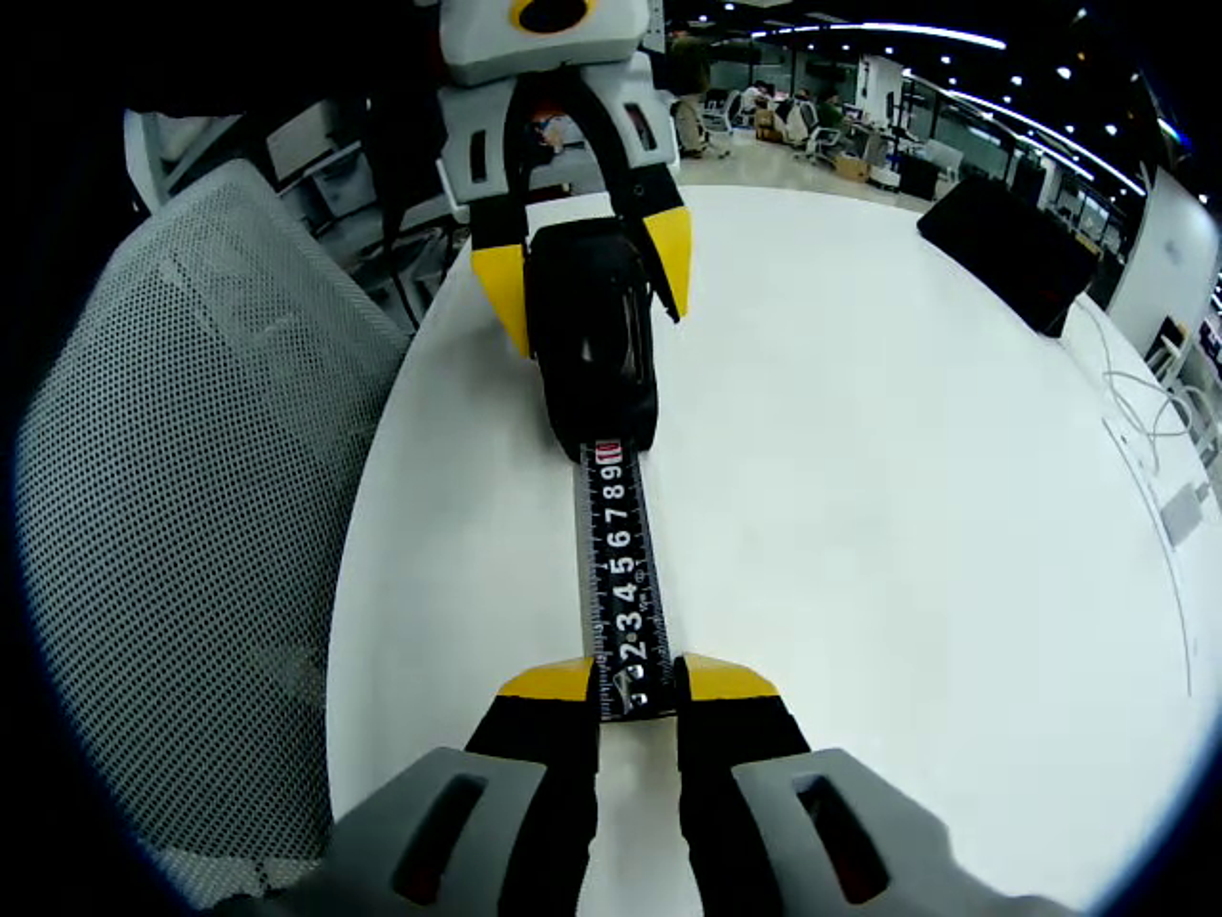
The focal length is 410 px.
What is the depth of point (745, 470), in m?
0.166
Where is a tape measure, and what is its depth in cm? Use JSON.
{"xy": [631, 644], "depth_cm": 12.1}
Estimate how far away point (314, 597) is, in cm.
15.2
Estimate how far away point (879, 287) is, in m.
0.258
